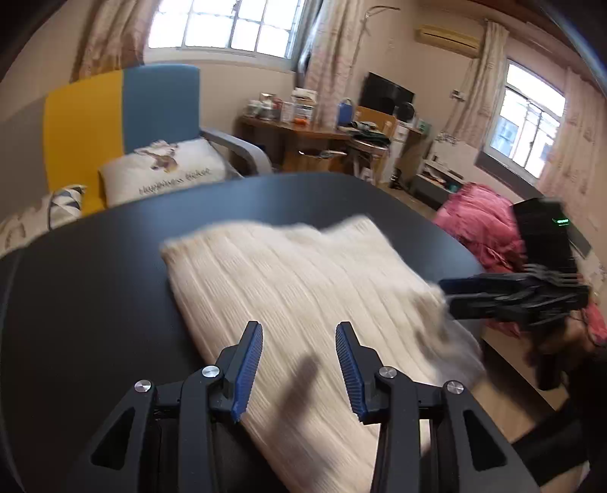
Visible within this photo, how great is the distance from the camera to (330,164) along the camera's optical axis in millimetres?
1477

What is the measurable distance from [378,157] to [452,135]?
55.83 inches

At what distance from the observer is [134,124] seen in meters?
0.711

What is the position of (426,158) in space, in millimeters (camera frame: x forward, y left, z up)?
(2465, -1621, 1342)

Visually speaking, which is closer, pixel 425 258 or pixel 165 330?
pixel 165 330

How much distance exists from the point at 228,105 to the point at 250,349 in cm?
166.9

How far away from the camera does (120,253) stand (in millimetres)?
267

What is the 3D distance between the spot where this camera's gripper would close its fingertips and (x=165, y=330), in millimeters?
165

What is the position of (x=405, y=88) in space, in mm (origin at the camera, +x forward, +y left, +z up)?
(2068, -1304, 2162)

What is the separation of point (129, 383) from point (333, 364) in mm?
188

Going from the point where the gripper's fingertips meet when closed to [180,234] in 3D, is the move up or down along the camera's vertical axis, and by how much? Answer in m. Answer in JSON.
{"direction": "up", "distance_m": 0.077}

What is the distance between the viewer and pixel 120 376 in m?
0.152

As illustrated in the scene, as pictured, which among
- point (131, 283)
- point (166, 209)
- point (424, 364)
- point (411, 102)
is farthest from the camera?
point (411, 102)

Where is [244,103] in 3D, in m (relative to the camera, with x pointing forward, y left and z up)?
(1.328, 0.395, 1.122)

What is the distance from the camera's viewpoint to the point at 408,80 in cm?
218.2

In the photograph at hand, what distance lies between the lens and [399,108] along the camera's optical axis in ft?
6.909

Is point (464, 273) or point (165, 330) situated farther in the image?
point (464, 273)

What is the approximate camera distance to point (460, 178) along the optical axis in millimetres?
2211

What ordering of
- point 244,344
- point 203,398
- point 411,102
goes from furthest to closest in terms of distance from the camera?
point 411,102, point 244,344, point 203,398

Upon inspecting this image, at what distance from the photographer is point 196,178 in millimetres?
802

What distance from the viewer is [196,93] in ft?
2.799

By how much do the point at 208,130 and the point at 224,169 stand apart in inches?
13.54

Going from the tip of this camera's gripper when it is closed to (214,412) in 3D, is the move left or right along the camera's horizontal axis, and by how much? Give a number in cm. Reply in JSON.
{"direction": "left", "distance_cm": 2.9}

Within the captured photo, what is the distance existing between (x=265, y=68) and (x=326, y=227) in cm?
162.7

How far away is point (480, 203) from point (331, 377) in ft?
4.134

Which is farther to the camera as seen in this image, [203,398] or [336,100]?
[336,100]

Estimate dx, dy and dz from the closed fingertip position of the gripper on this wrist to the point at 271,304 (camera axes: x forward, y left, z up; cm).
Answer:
(4.6, 2.3, 0.2)
